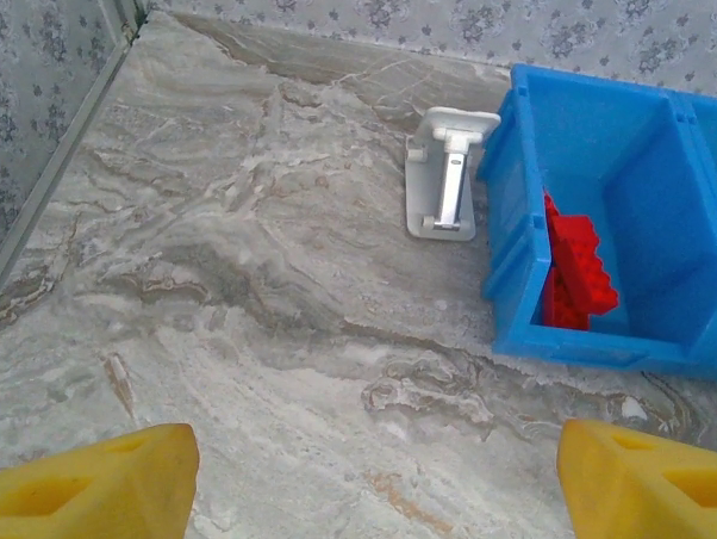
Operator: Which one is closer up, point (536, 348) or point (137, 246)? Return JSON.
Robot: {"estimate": "point (536, 348)"}
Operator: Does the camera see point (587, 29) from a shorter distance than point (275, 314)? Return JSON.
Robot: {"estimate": false}
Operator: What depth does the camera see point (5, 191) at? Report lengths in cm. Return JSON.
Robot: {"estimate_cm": 42.9}
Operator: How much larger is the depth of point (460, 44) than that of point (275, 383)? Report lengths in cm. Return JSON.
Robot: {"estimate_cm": 22.6}
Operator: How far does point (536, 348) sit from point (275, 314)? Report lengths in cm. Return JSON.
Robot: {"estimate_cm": 20.8}
